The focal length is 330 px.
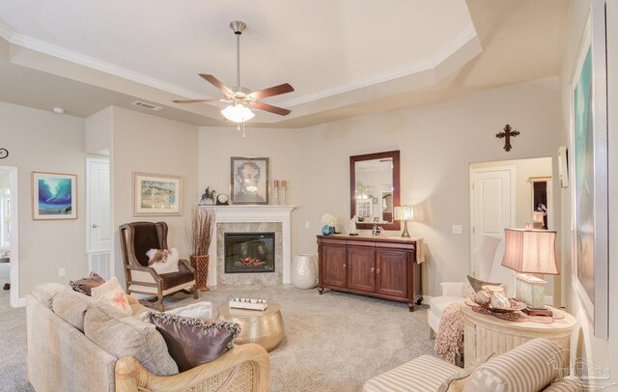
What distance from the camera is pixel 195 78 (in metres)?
4.49

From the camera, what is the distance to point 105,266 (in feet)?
18.8

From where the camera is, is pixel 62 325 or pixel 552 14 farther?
pixel 552 14

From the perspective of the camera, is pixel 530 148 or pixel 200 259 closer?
pixel 530 148

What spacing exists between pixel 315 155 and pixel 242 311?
11.3ft

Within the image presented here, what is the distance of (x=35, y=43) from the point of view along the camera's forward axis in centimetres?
349

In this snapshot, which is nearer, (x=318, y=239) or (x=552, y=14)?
(x=552, y=14)

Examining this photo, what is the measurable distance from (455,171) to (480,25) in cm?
222

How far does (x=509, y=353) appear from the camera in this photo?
129 cm

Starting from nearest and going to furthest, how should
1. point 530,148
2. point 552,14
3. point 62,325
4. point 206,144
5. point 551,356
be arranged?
point 551,356, point 62,325, point 552,14, point 530,148, point 206,144

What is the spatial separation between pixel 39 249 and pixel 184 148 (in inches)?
102

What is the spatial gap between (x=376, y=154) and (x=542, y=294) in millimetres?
3328

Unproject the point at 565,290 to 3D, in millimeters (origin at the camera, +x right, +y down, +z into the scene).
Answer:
(2332, 856, 3016)

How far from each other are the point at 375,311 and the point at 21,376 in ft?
11.9

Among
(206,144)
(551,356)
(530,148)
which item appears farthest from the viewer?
(206,144)

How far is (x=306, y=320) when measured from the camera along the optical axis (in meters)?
4.03

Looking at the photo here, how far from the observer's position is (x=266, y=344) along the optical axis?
3051 mm

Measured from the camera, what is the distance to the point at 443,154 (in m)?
4.62

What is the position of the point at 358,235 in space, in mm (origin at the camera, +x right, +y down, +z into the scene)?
(791, 622, 5277)

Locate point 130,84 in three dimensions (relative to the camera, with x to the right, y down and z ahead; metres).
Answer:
(-2.35, -1.47, 4.37)

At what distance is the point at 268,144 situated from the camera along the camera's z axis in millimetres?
6160

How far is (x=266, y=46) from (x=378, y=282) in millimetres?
3349

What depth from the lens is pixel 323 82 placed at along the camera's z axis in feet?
15.3
